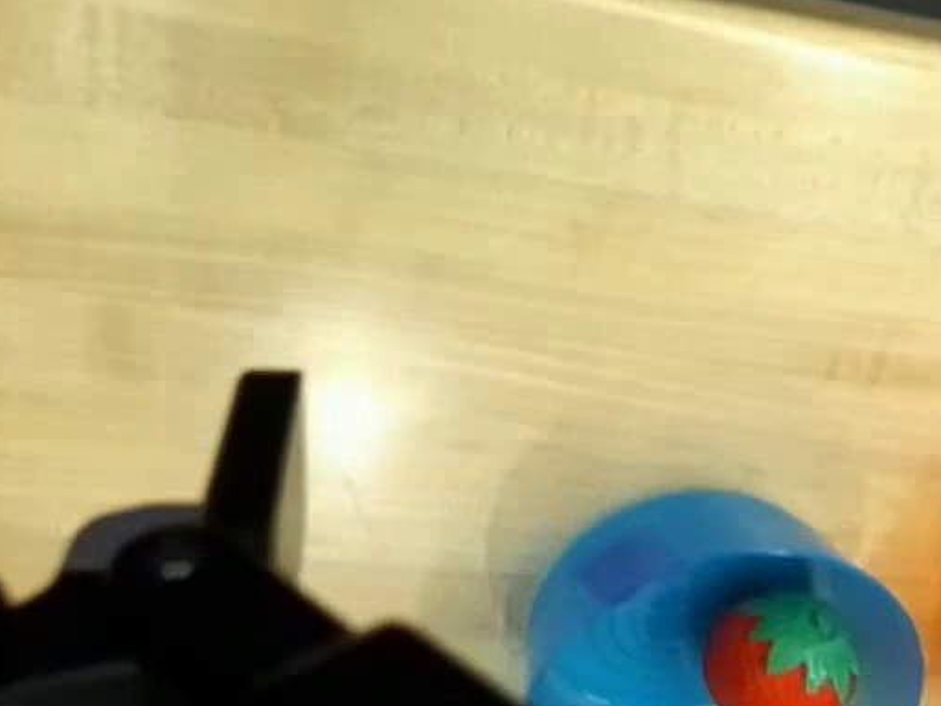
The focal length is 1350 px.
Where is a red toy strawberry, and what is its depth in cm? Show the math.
Location: (776, 660)
Edges: (702, 663), (857, 663)
Apparent span = 857 - 702 = 155 px
Actual span ≈ 4.5 cm
Depth = focal length * actual span / apparent span = 1350 * 4.5 / 155 = 39.2 cm
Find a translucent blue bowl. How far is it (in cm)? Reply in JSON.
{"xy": [695, 550], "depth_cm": 37.9}
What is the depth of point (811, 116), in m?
0.355
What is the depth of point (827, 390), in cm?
39.5
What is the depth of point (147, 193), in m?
0.341
